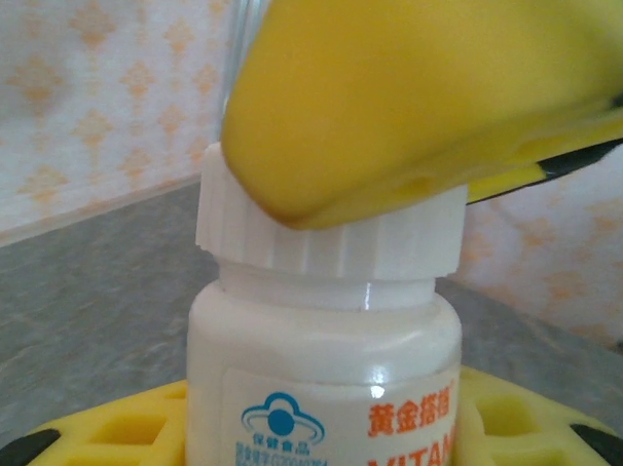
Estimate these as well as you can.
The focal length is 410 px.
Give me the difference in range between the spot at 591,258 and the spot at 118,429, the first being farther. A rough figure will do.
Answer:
The gap is 0.51 metres.
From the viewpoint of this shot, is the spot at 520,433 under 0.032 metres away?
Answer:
nope
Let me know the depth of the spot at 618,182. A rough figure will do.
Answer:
The spot at 618,182 sits about 0.54 metres away.
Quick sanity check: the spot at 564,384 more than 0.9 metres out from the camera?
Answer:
nope
